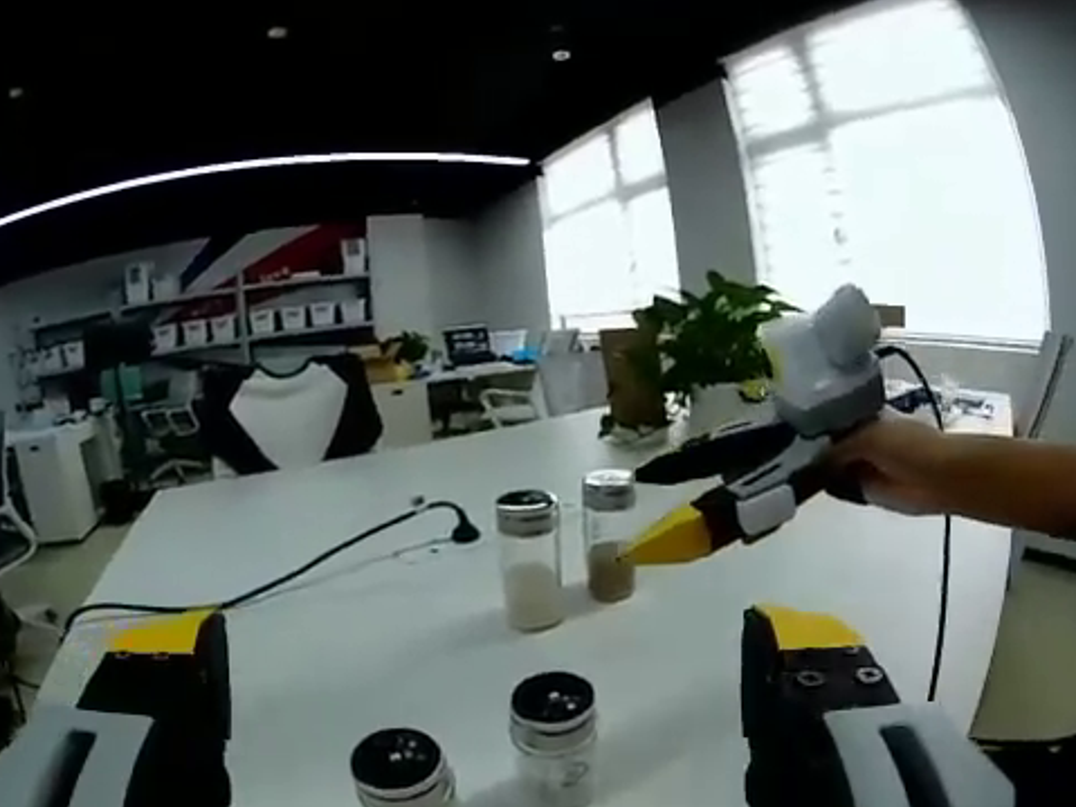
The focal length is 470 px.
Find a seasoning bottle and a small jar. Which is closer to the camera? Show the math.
Seasoning bottle: pixel (526, 513), depth ≈ 37.9 cm
Small jar: pixel (551, 706), depth ≈ 19.6 cm
Comparison: 19.6 < 37.9
Closer: small jar
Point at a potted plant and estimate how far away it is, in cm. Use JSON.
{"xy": [706, 356], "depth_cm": 90.4}
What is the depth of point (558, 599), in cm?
40.2
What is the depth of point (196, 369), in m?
4.331
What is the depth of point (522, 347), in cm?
378.4
